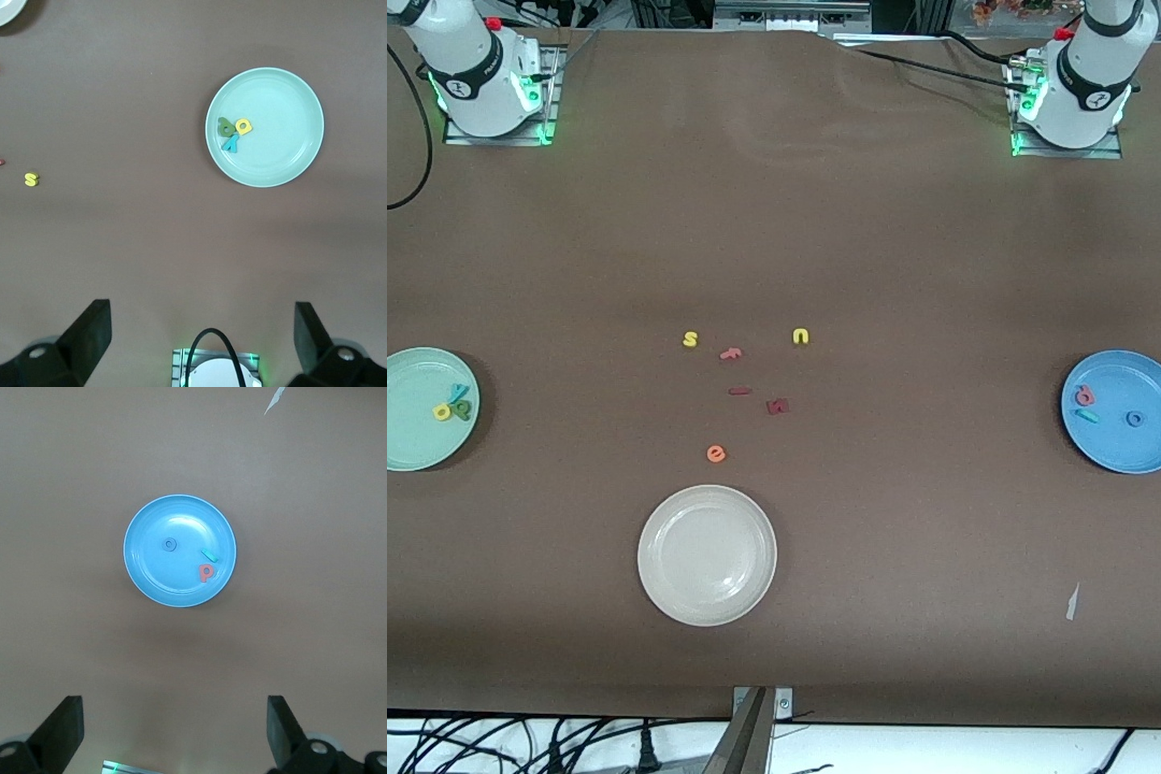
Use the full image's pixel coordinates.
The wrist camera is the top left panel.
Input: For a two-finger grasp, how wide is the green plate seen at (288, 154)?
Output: Around 20.0cm, I'd say.
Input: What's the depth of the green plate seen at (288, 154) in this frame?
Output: It's about 55.6cm away.
